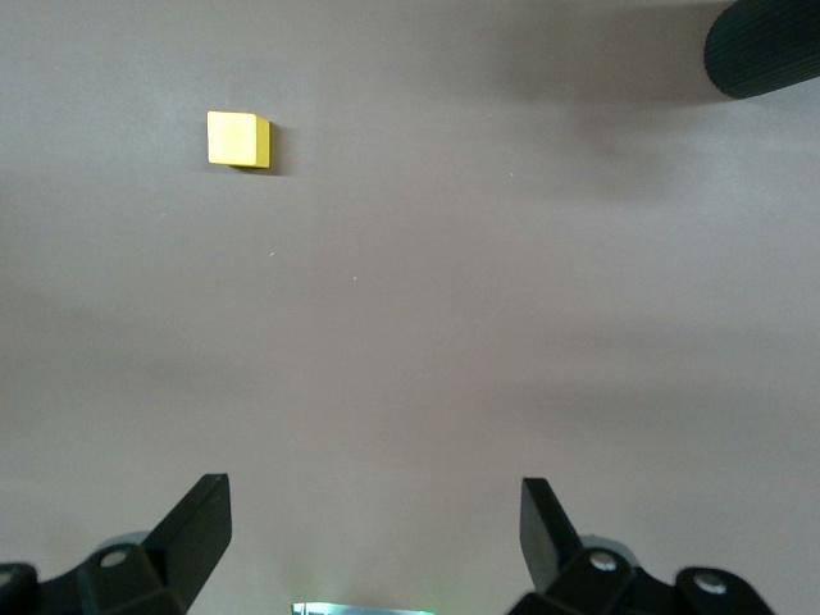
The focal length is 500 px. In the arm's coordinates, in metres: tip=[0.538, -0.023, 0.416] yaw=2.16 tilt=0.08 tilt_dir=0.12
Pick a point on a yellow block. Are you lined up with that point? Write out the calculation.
Yellow block: at (237, 135)
Where the gripper would land: (413, 293)
Offset right in the picture ≈ -0.169 m
Offset up in the picture ≈ 0.170 m
Picture right, in the arm's axes = (cos(yaw), sin(yaw)) = (cos(2.16), sin(2.16)) = (-0.556, 0.831)
Picture up, in the arm's axes = (-sin(yaw), cos(yaw)) = (-0.831, -0.556)
Move = offset right · picture right + offset up · picture up = -0.169 · (-0.556, 0.831) + 0.170 · (-0.831, -0.556) = (-0.047, -0.235) m
Target = tip + move = (0.538, -0.023) + (-0.047, -0.235) = (0.491, -0.258) m
Length of the move = √((-0.047)² + (-0.235)²) = 0.240 m
Lined up (within 0.02 m)? 0.240 ≥ 0.02, so no
